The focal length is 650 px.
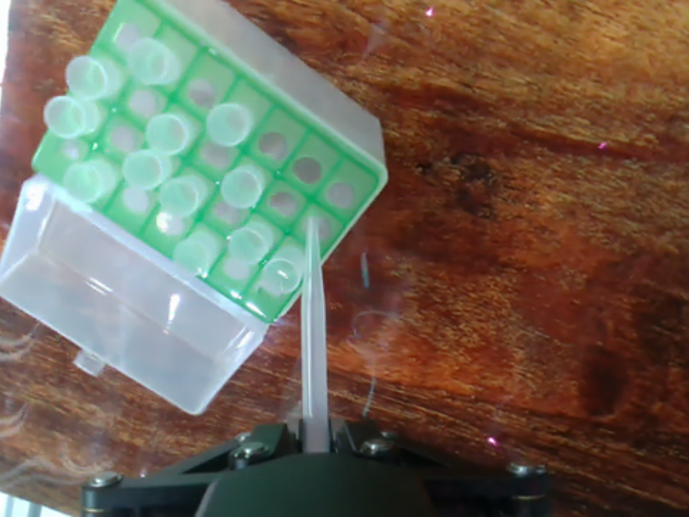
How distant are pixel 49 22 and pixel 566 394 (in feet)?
1.313

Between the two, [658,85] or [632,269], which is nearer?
[658,85]

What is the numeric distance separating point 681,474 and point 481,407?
14.6 cm

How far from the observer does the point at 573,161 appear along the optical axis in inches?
15.22

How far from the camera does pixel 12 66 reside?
0.387m

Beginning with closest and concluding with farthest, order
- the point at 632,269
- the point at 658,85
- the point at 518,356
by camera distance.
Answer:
the point at 658,85 → the point at 632,269 → the point at 518,356

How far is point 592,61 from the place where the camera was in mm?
366

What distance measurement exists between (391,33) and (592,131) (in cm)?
12.9

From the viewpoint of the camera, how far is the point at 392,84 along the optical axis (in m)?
0.377

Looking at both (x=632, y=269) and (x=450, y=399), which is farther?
(x=450, y=399)

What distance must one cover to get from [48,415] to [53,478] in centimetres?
5.7

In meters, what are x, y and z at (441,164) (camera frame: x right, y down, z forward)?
(0.058, -0.057, 0.392)

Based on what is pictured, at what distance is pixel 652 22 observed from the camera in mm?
357

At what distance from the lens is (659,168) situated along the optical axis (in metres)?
0.385

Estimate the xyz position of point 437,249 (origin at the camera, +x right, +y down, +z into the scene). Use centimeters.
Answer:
(5.8, -0.6, 41.1)

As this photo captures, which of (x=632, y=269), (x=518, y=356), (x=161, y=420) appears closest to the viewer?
(x=632, y=269)

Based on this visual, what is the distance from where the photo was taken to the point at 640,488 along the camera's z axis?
1.522 ft

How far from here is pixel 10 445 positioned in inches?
19.19

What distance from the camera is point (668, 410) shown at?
44.0cm

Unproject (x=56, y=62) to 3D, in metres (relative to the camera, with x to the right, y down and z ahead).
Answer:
(-0.172, -0.117, 0.385)

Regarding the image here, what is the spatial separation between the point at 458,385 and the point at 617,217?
14.9 cm

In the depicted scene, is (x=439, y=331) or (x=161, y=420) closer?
(x=439, y=331)

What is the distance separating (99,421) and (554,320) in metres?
0.328
